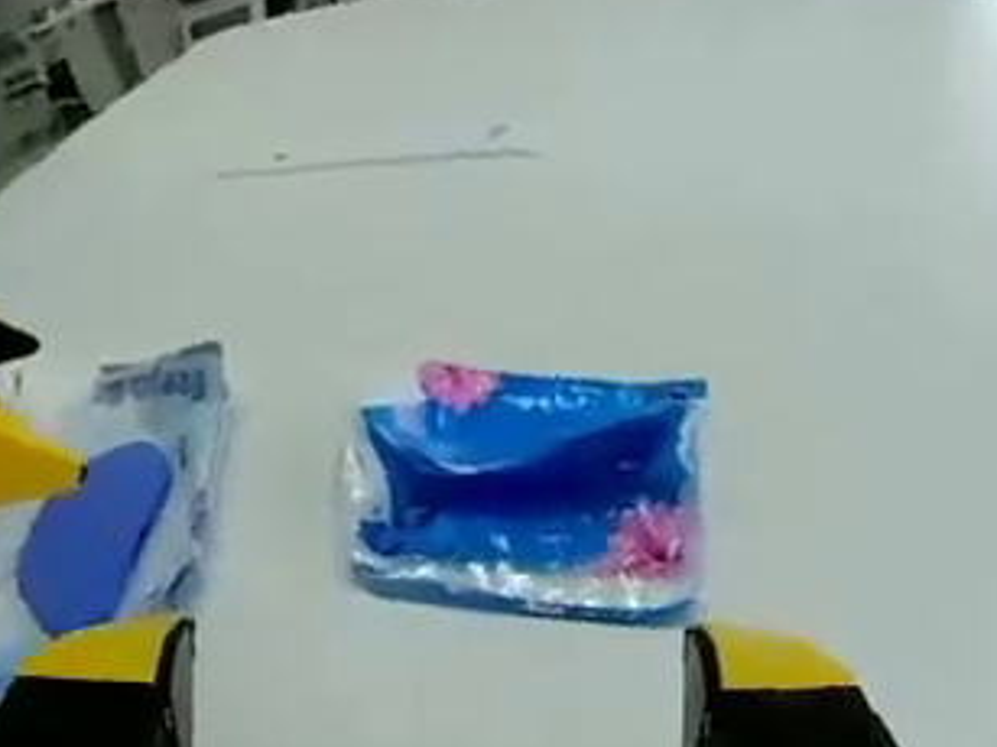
### What's the actual width across the blue tissue packet? Tell me briefly.
From the image, the width of the blue tissue packet is estimated at 13.3 centimetres.

